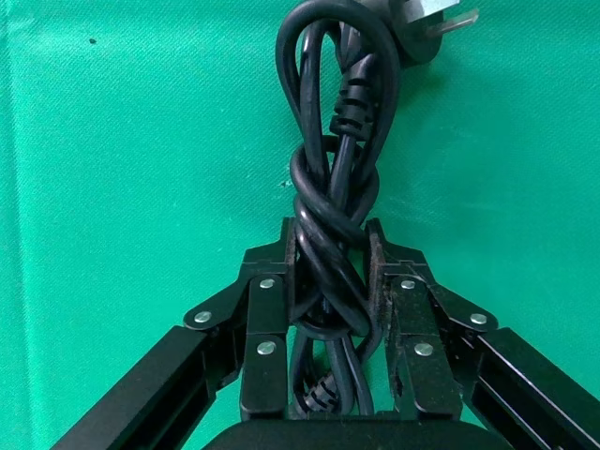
1. Taking the spot at pixel <368, 126> as the reference, how far behind it is the spot at pixel <77, 165> in depth? Tell me briefly.
6 cm, approximately.
2. how far between the spot at pixel <368, 126> and the spot at pixel <77, 165>
Tell me briefly.
roughly 14 cm
3. What's the depth of the spot at pixel <167, 344> in this frame? Answer in a sentence.
The spot at pixel <167, 344> sits about 10 cm away.
4. Which is farther from the spot the photo was taken from, the spot at pixel <596, 97> or the spot at pixel <27, 133>? Answer in a sentence.
The spot at pixel <27, 133> is the more distant one.
5. How far from the camera would you say the spot at pixel <253, 157> is? Tell me briefly.
About 18 cm.
